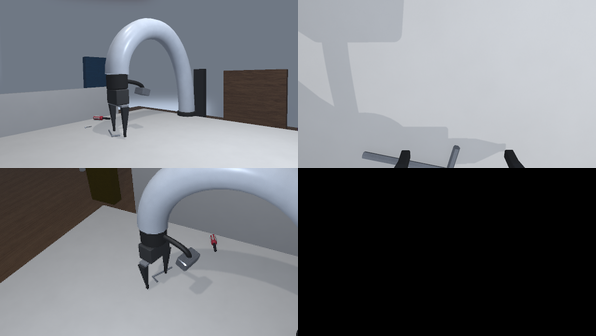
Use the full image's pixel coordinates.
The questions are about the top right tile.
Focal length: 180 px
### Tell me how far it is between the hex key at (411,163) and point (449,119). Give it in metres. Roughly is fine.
0.05

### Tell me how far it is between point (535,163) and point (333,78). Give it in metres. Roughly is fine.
0.17

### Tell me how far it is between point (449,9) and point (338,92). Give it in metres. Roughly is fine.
0.10

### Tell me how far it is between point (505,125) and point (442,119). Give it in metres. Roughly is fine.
0.05

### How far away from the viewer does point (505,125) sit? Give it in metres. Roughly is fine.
0.14

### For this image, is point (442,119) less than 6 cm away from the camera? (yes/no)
No.

